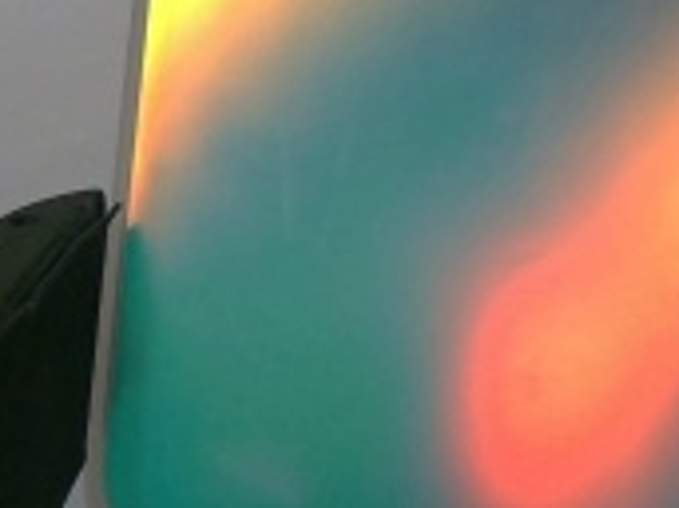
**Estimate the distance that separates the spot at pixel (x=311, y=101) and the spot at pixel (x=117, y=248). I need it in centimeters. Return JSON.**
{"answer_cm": 2.5}

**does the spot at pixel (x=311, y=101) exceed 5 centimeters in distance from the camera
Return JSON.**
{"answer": true}

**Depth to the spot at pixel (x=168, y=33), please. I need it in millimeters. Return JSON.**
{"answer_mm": 94}

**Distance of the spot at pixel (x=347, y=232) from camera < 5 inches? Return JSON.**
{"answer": true}

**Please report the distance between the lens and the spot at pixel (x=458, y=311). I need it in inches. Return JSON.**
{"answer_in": 3.4}

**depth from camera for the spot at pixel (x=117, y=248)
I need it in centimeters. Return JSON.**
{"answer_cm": 9.0}

